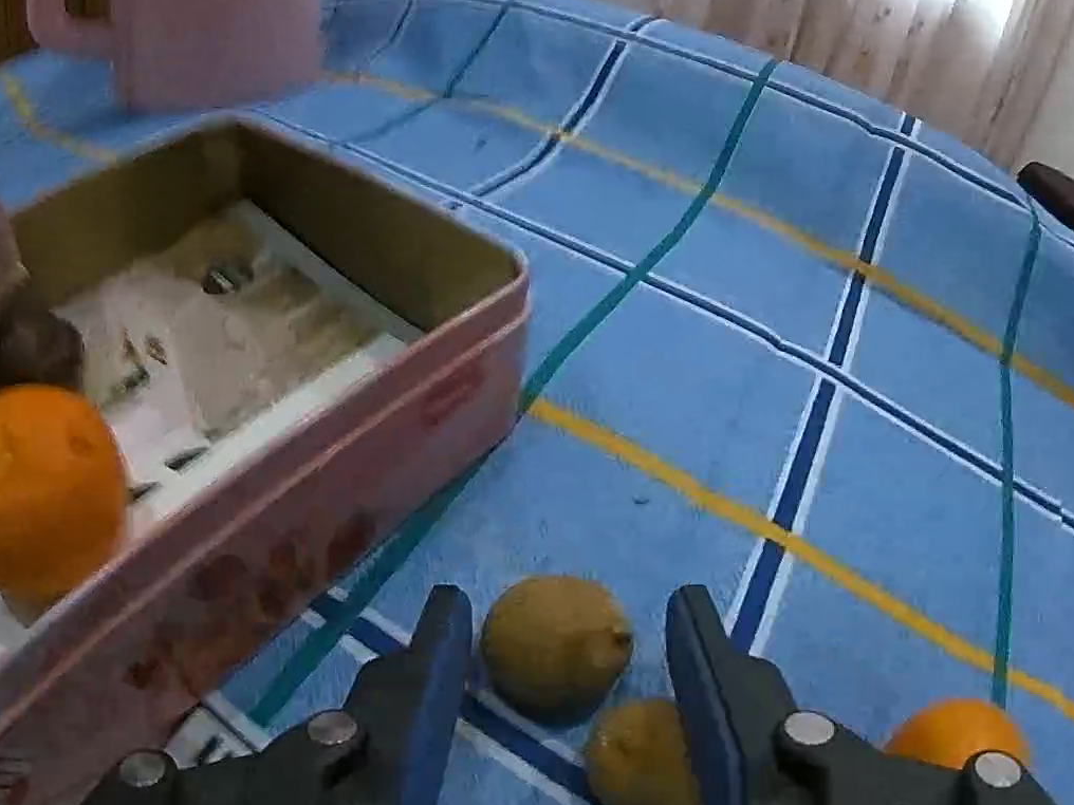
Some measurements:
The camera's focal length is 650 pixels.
(1) Rotate the picture 90 degrees clockwise. Does the loose orange located at (959,741) end up above or below the brown kiwi?
Solution: Below
(2) Tapping the blue checked cloth located at (873,366) on its right edge sends it which way, toward the centre or away from the centre of the image?
Solution: Toward the centre
